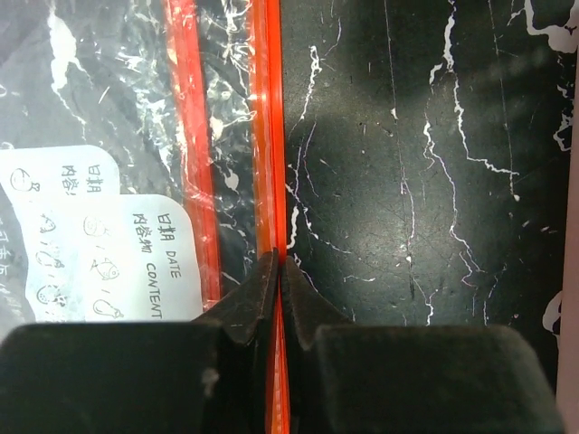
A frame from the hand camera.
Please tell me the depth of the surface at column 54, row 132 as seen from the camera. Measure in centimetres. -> 15 cm
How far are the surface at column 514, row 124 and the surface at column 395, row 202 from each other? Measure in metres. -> 0.05 m
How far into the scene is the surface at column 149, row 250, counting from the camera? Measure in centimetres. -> 15 cm
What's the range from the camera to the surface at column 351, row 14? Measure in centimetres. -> 13 cm
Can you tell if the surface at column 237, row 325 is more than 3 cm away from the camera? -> yes
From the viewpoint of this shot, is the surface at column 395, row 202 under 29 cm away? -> yes
